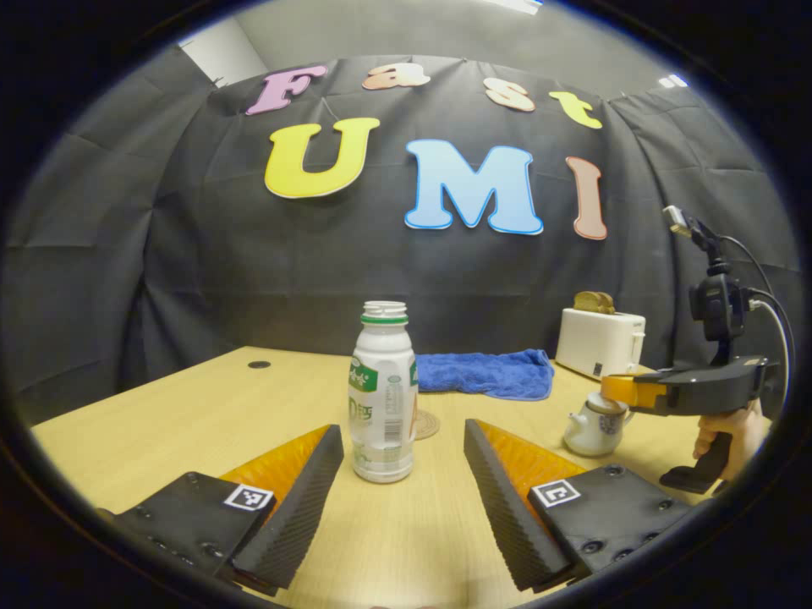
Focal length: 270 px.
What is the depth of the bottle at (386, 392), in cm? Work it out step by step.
True size ≈ 5.9 cm
Edges: (348, 392), (417, 392)
Size in the image = 417 − 348 = 69 px
Depth = focal length × true size ÷ size in the image = 270 × 5.9 ÷ 69 = 23.1 cm
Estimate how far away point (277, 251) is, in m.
0.664
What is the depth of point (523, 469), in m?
0.084
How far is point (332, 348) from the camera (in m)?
0.697
